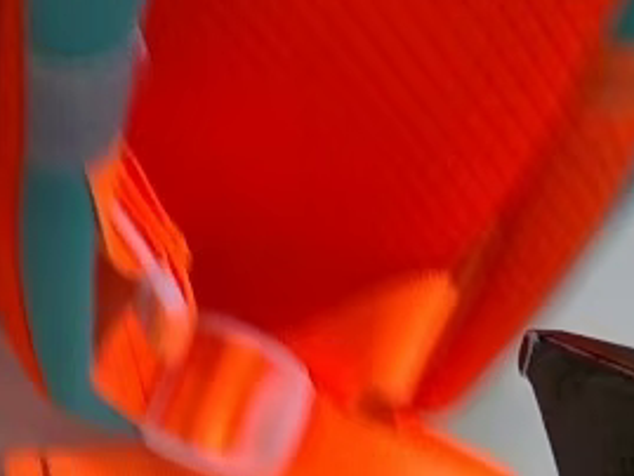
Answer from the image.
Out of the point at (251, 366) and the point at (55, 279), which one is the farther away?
the point at (251, 366)
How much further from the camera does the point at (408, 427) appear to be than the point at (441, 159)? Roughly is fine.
1 in
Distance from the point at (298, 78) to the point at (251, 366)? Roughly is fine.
2 in
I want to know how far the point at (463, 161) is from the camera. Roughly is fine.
6 in
